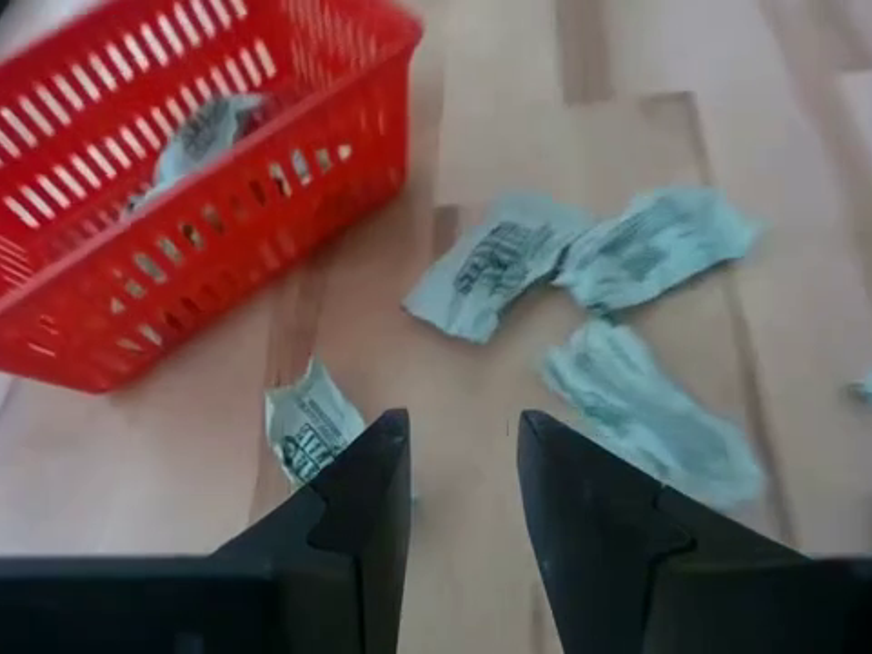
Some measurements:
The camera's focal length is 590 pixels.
sideways move needed to align with the red basket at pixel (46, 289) in millimeters?

left 97 mm

By how much should the gripper move forward to bring its tips level with the red basket in millimeters?

37 mm

